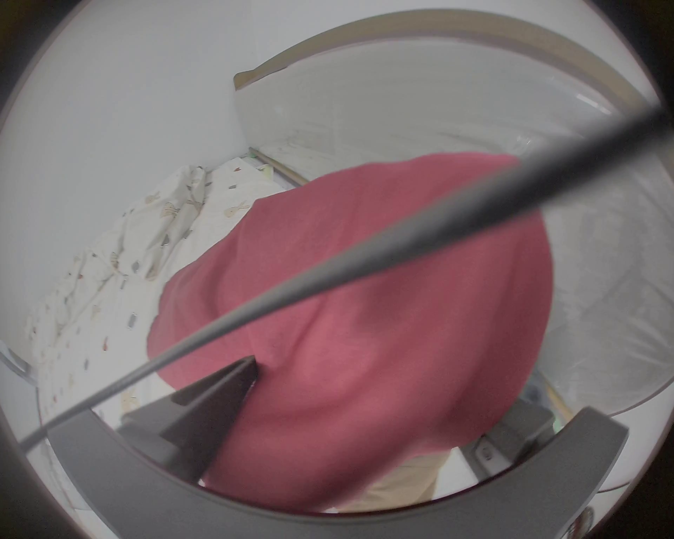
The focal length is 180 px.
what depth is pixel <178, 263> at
35.1 centimeters
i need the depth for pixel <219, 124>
65.0 centimeters
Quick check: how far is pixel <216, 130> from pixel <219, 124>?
3.6 centimeters
